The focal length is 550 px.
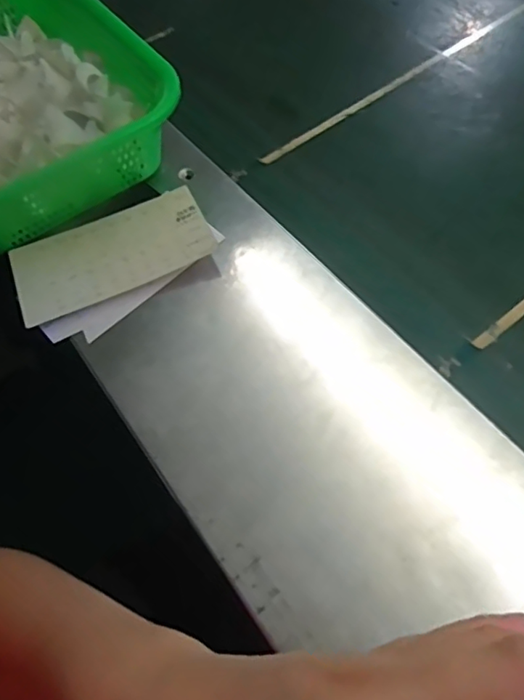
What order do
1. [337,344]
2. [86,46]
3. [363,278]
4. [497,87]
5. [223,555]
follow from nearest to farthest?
[223,555] < [337,344] < [363,278] < [86,46] < [497,87]

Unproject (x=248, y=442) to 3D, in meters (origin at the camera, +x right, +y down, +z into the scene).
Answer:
(-0.012, 0.072, 0.457)

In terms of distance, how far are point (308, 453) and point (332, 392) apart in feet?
0.189

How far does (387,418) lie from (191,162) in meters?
0.345

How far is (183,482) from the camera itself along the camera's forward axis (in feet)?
1.444

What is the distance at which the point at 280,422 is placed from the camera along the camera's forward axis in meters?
0.462

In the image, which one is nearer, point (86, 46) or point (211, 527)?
point (211, 527)

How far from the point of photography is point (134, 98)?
1.823 feet

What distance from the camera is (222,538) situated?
42.2cm

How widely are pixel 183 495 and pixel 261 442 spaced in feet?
0.240

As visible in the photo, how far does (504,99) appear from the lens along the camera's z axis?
0.685 meters

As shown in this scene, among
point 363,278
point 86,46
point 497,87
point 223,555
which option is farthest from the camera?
point 497,87

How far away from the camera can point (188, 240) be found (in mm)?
534

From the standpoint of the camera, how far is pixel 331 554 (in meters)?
0.415

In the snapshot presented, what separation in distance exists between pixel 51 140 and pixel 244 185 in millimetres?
220

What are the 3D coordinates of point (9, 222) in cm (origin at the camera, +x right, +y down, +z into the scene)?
(-24.1, -12.1, 49.8)

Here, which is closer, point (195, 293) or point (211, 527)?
point (211, 527)

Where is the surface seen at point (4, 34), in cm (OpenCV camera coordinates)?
(-35.5, -43.3, 68.6)

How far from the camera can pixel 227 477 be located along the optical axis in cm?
44.4

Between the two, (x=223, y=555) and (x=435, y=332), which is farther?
(x=435, y=332)

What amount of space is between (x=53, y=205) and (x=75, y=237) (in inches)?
1.58

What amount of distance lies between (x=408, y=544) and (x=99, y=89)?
0.548 meters

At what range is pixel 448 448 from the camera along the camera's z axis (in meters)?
0.455
